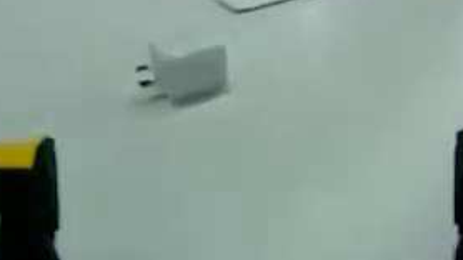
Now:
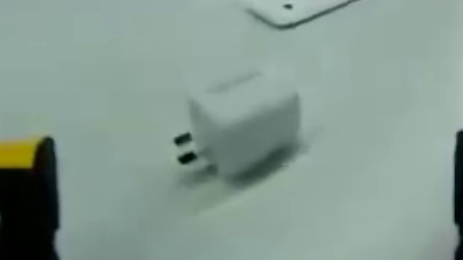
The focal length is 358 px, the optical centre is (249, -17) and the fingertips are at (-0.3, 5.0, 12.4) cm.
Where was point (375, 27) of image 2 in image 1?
[331, 22]
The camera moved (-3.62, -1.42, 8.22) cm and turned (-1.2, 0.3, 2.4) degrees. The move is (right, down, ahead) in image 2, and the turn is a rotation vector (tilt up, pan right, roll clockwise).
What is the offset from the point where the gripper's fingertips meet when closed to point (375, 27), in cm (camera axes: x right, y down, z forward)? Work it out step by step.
In image 1: (331, 22)
Lens distortion: too large to triangulate
Estimated depth ≈ 30.0 cm
Right of the camera ≈ 11.1 cm
Down from the camera ≈ 3.9 cm
Offset = (right, down, depth) - fingertips = (11.1, 3.9, 30.0) - (-0.3, 5.0, 12.4) = (11.4, -1.1, 17.6) cm
Between the fingers? no
